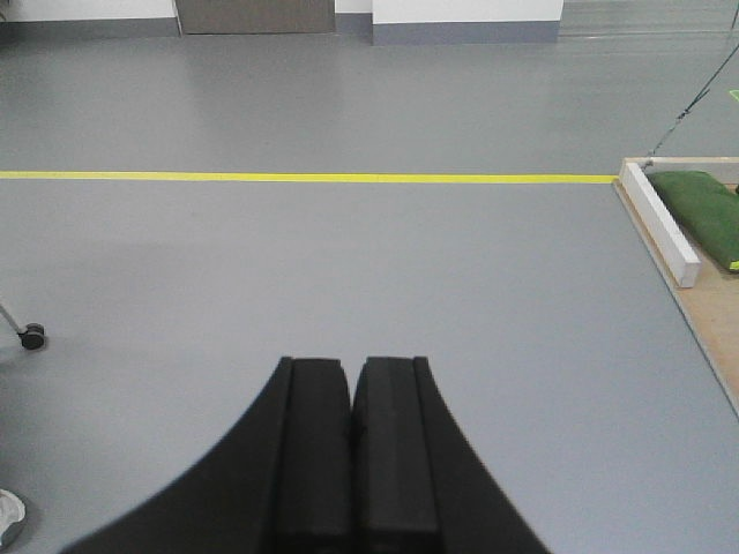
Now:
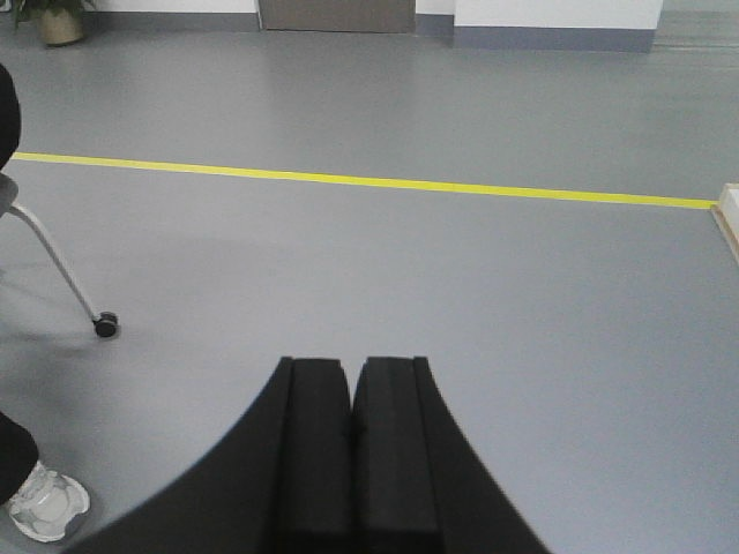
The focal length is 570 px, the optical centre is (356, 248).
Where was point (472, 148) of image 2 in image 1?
[396, 140]
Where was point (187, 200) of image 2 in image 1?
[112, 207]
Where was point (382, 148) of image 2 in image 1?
[309, 144]
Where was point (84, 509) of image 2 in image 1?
[20, 518]
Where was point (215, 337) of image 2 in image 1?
[149, 340]
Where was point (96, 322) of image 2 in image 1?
[22, 335]
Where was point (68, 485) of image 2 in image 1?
[2, 496]
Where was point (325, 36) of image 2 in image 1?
[246, 38]
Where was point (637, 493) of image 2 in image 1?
[558, 444]
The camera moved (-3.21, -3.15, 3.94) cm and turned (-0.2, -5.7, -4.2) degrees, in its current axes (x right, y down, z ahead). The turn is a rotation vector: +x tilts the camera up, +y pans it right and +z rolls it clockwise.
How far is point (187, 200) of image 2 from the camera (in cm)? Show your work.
Match in image 1: (112, 207)
Lens distortion: small
Without the rotation = (112, 207) rotated by (0.2, 5.7, 4.2) degrees = (180, 191)
Shift in y = 191 - 200 = -9 px, too small to triangulate
Depth: about 190.4 cm
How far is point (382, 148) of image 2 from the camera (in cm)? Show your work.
Match in image 1: (309, 144)
Lens distortion: small
Without the rotation = (309, 144) rotated by (0.2, 5.7, 4.2) degrees = (374, 141)
Shift in x = 374 - 382 = -8 px, too small to triangulate
Depth: about 214.7 cm
